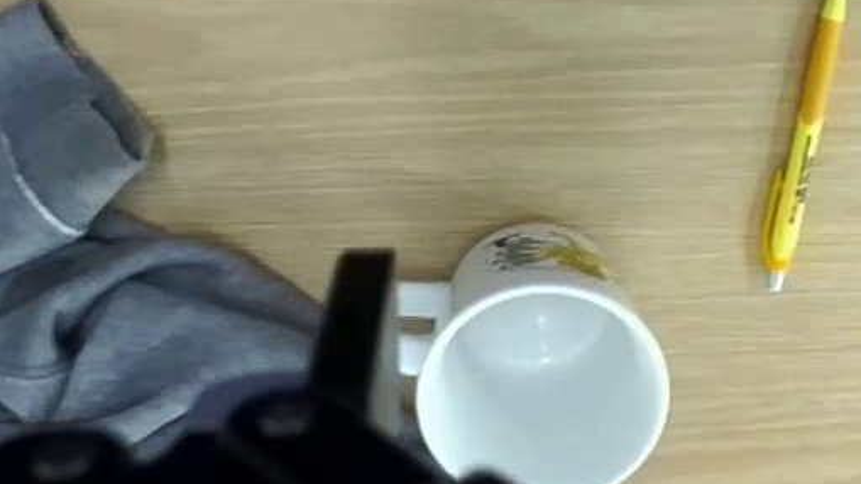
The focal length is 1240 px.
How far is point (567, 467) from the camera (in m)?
0.487
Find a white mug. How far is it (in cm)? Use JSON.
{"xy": [533, 366], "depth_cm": 52.9}
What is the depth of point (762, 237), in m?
0.545
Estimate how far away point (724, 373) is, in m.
0.566
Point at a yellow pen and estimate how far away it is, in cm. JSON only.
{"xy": [790, 183], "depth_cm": 52.8}
